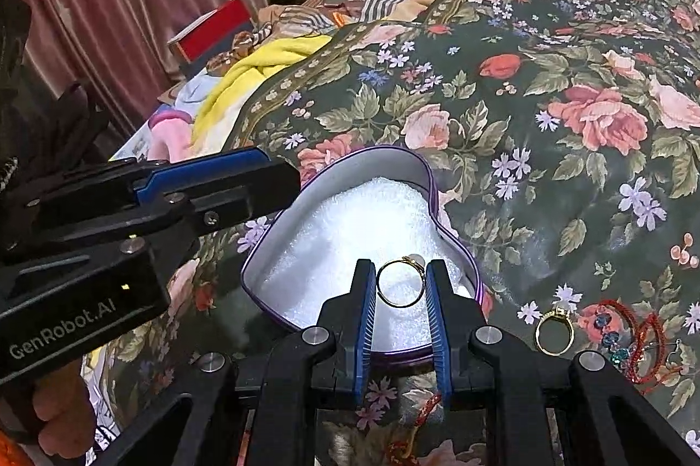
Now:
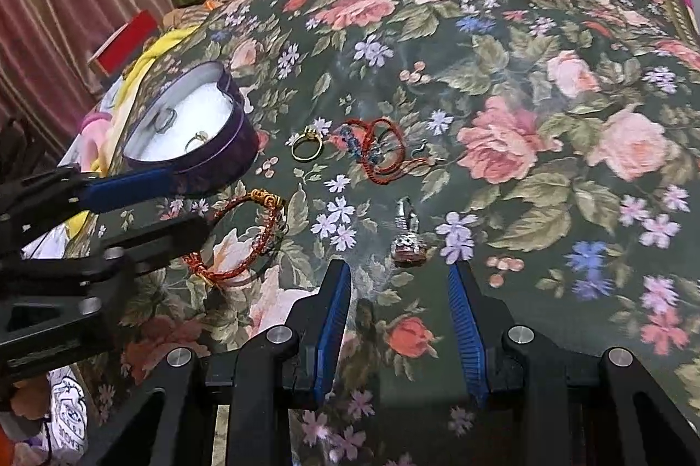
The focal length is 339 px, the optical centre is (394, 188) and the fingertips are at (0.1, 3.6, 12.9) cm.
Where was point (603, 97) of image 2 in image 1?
out of view
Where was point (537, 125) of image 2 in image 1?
out of view
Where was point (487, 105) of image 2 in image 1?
out of view
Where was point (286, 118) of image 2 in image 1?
[517, 273]
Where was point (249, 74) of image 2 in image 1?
[441, 168]
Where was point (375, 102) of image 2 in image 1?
[637, 279]
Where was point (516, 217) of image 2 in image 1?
out of view
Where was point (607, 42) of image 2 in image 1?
out of view
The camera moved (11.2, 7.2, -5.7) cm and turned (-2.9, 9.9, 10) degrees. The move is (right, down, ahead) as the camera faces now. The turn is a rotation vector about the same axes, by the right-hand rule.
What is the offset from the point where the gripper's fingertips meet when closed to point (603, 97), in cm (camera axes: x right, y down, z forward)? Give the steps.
Same point in image 1: out of view, so can't triangulate
Estimated depth ≈ 16.6 cm
Right of the camera ≈ 12.3 cm
Down from the camera ≈ -5.3 cm
From the fingertips = (right, down, depth) - fingertips = (12.3, -5.3, 16.6) - (0.1, 3.6, 12.9) = (12.2, -8.9, 3.7) cm
If I closed now, would that point be between the fingertips? no
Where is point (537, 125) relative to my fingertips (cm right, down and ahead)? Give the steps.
Same point in image 1: out of view, so can't triangulate
Estimated depth ≈ 17.6 cm
Right of the camera ≈ 8.0 cm
Down from the camera ≈ -3.5 cm
From the fingertips = (right, down, depth) - fingertips = (8.0, -3.5, 17.6) - (0.1, 3.6, 12.9) = (7.9, -7.1, 4.7) cm
If I closed now, would that point be between the fingertips? no
